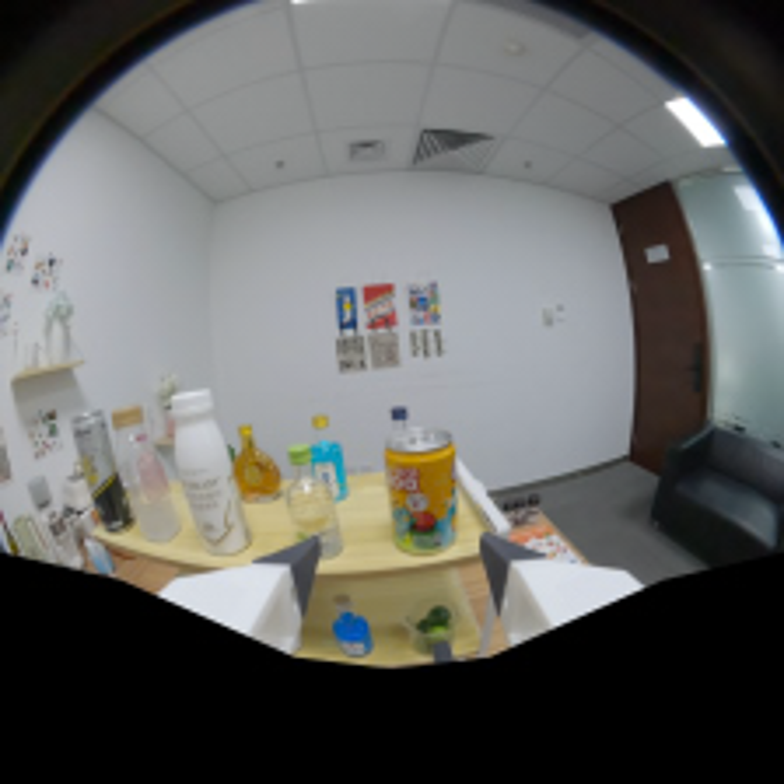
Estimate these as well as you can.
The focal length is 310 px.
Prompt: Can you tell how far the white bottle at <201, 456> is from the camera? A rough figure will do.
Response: 209 mm

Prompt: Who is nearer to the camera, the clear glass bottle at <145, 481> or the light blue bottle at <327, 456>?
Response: the clear glass bottle

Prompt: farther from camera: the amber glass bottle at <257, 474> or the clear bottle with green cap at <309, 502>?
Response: the amber glass bottle

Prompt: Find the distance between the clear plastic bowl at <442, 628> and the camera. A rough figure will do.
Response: 251 mm

